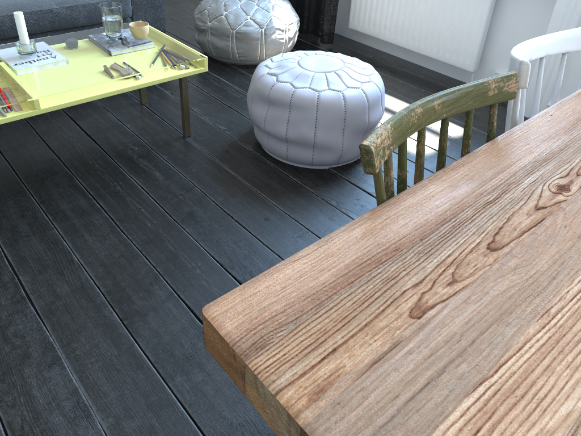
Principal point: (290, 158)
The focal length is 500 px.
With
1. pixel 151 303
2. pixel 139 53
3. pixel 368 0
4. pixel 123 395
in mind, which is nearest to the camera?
pixel 123 395

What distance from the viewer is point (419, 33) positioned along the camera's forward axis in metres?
3.10

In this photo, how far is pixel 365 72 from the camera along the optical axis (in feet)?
7.13

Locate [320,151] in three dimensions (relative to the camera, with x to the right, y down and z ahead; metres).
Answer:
(0.12, -0.03, 2.07)

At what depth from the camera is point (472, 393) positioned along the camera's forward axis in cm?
51

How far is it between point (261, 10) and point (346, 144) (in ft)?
4.27

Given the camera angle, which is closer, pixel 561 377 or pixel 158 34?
pixel 561 377

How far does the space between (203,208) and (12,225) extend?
2.17 feet

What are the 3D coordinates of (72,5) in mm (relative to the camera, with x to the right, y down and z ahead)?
(-1223, -860, 2809)

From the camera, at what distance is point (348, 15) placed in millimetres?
3605

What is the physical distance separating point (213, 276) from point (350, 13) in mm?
2412

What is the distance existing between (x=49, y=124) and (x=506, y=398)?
2345 mm

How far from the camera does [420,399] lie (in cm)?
50

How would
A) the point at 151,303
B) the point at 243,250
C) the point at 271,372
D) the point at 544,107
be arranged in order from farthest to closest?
1. the point at 544,107
2. the point at 243,250
3. the point at 151,303
4. the point at 271,372

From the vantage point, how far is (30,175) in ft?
6.60

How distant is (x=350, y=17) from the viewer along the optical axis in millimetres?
3472

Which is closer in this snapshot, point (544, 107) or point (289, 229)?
point (289, 229)

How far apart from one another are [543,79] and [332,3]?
1.42 meters

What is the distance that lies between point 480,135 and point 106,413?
2031mm

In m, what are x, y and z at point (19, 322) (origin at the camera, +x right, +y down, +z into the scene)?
(-0.77, 0.46, 1.41)

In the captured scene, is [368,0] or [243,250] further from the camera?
[368,0]

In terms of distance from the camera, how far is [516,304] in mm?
618

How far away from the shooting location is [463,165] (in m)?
0.88
